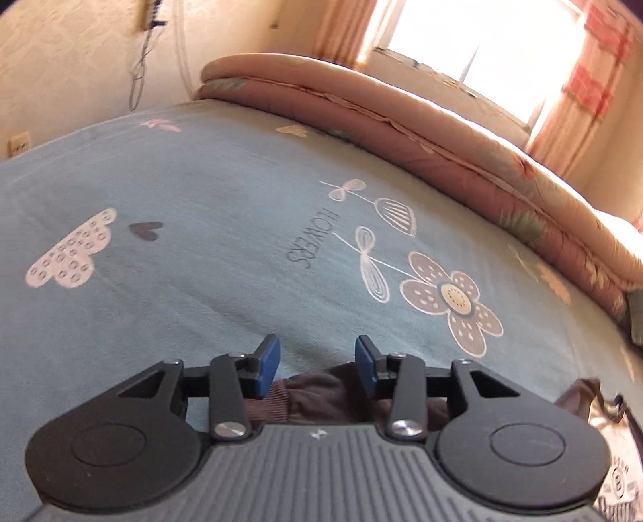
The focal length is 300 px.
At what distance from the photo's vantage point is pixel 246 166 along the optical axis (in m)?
0.462

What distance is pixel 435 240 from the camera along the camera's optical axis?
49.2 cm

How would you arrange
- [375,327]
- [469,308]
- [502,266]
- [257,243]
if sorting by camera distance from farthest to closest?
[502,266] → [469,308] → [257,243] → [375,327]

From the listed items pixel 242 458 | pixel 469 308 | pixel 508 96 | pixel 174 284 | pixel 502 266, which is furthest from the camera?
pixel 508 96

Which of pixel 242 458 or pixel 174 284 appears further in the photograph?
pixel 174 284

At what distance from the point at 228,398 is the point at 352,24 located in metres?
2.366

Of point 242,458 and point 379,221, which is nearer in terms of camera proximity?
point 242,458

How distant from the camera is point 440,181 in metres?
0.722

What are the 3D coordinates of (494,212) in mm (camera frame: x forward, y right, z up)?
(709, 484, 161)

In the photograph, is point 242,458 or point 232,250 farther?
point 232,250

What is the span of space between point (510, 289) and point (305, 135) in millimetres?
585

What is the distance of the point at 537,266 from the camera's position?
0.632 meters

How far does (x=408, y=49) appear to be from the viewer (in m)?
1.805

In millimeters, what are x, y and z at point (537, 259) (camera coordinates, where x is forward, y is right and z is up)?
(681, 618, 34)

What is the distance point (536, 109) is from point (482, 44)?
65.8 cm

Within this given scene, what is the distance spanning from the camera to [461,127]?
0.667m

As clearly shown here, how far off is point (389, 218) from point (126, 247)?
1.286 ft

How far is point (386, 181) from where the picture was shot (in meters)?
0.625

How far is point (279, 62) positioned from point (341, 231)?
2.218 feet

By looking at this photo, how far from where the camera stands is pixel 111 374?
0.171 meters

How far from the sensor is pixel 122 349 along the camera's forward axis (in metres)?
0.188

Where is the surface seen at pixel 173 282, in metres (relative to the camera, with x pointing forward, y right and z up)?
(0.252, -0.132, -0.010)

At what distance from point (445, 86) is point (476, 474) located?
8.033ft
